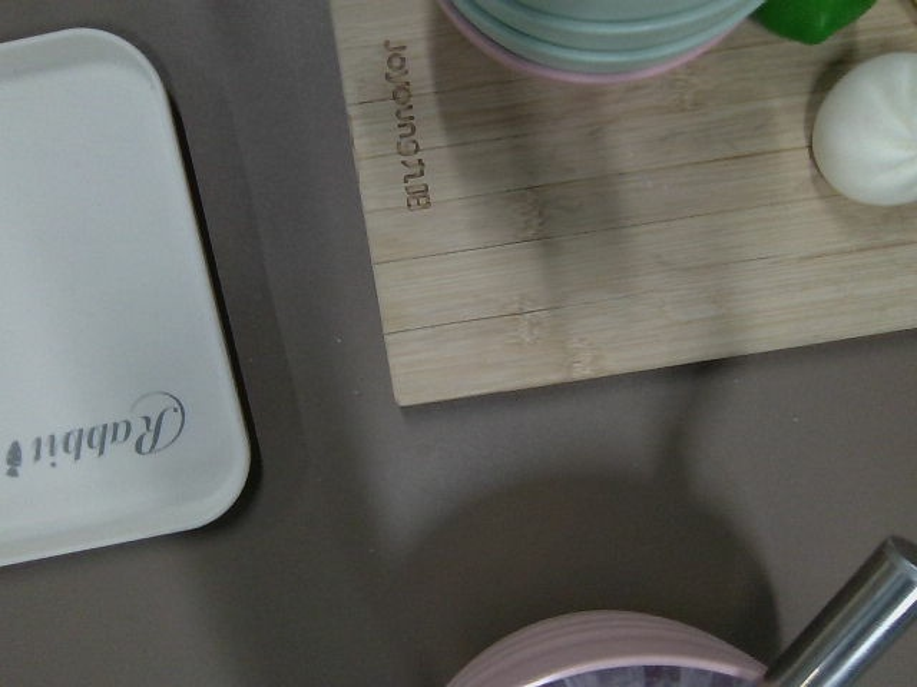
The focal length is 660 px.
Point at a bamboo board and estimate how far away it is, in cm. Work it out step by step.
Location: (573, 244)
Opposite edges: (363, 202), (853, 202)
Size in the image = 853 - 363 = 490 px
Real size ≈ 21.1 cm
Depth = focal length * real size / size in the image = 660 * 21.1 / 490 = 28.4 cm
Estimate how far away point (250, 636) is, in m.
0.321
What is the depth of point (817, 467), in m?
0.316
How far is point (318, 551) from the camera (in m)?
0.317
